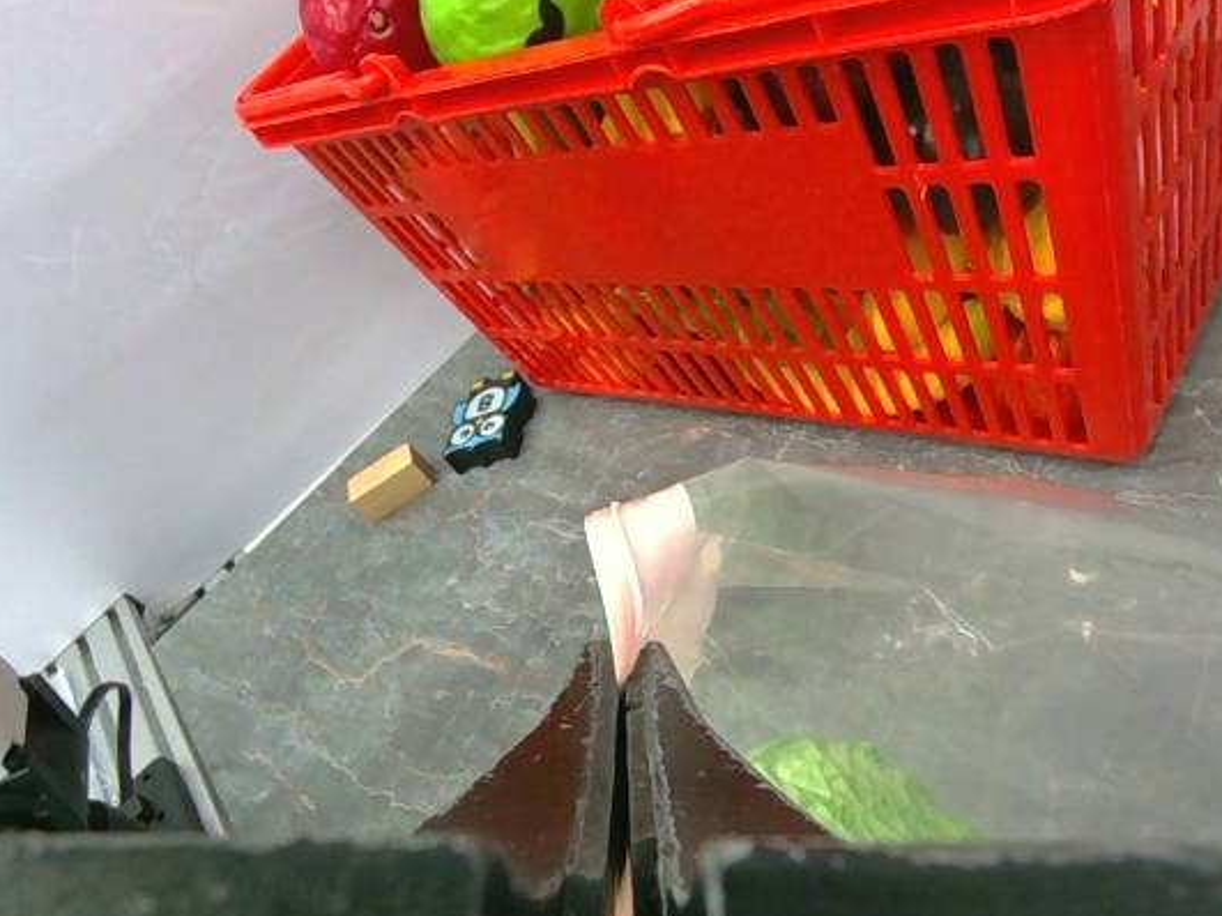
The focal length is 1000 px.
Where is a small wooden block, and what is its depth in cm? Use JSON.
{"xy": [399, 477], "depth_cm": 64.0}
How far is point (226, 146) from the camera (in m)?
0.678
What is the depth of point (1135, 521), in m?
0.393
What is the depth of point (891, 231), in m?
0.348
